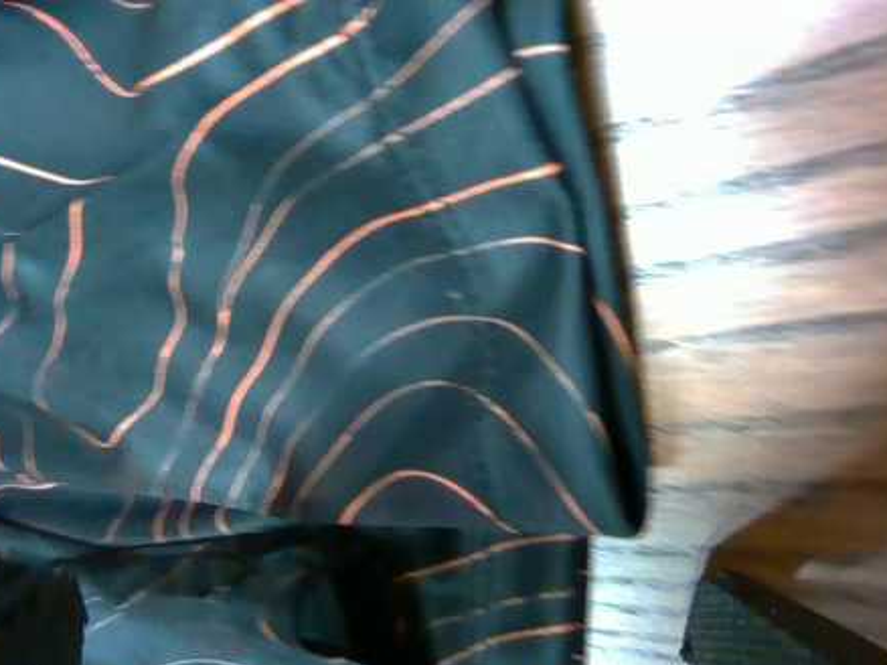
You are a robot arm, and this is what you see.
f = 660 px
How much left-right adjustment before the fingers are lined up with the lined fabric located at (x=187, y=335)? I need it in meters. 0.041 m to the left
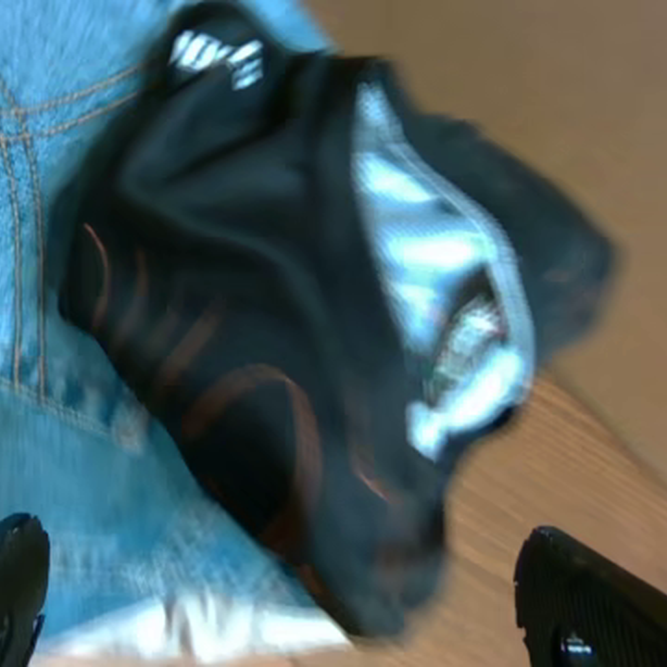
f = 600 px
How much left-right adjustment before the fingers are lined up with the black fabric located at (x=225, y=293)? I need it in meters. 0.017 m to the left
